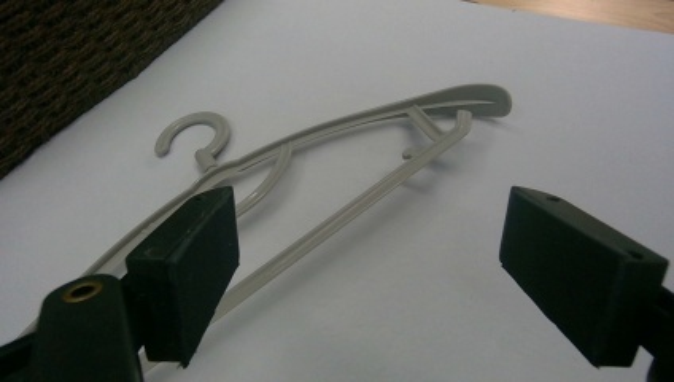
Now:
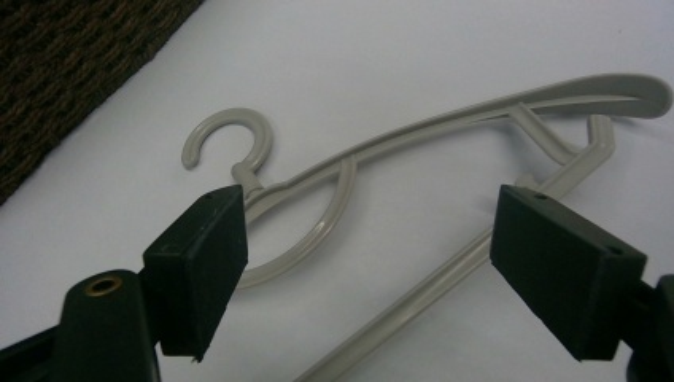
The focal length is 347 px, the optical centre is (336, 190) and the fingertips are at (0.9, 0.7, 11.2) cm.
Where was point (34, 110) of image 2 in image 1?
[32, 108]
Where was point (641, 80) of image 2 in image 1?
[491, 88]
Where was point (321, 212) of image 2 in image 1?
[257, 185]
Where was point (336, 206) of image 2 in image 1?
[270, 180]
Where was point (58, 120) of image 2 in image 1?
[50, 118]
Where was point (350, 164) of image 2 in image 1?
[287, 149]
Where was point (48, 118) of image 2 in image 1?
[43, 116]
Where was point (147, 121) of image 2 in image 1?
[127, 123]
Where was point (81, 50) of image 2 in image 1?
[78, 64]
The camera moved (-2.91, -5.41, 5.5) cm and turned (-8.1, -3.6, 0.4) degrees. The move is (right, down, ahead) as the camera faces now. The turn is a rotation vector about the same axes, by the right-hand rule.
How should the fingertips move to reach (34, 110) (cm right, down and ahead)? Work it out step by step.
In image 1: (32, 108)
Lens distortion: small
Without the rotation = (32, 108) rotated by (8.1, 3.6, -0.4) degrees = (56, 62)
Disparity in y = 62 − 110 = -48 px
Pixels from centre = 62 − 190 = -128 px
Depth = (focal length × move down − pixels from centre × move ahead) ÷ disparity = (347 × (-5.41) − (-128) × 5.5) ÷ (-48) = (-1877.27 − (-704)) ÷ (-48) = -1173.27 ÷ (-48) = 24.4 cm
Right of the camera ≈ -21.5 cm
Down from the camera ≈ -5.7 cm
Offset = (right, down, depth) − fingertips = (-21.5, -5.7, 24.4) − (0.9, 0.7, 11.2) = (-22.4, -6.4, 13.2) cm
Would closing now pinch that exact spot? no
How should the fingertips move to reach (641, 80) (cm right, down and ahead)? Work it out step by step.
In image 1: (491, 88)
Lens distortion: small
Without the rotation = (491, 88) rotated by (8.1, 3.6, -0.4) degrees = (527, 26)
Disparity in x = 527 − 641 = -114 px
Pixels from centre = 527 − 336 = 191 px
Depth = (focal length × move right − pixels from centre × move ahead) ÷ disparity = (347 × (-2.91) − 191 × 5.5) ÷ (-114) = (-1009.77 − 1050.5) ÷ (-114) = -2060.27 ÷ (-114) = 18.1 cm
Right of the camera ≈ 16.1 cm
Down from the camera ≈ -5.8 cm
Offset = (right, down, depth) − fingertips = (16.1, -5.8, 18.1) − (0.9, 0.7, 11.2) = (15.2, -6.5, 6.9) cm
Would closing now pinch that exact spot? no
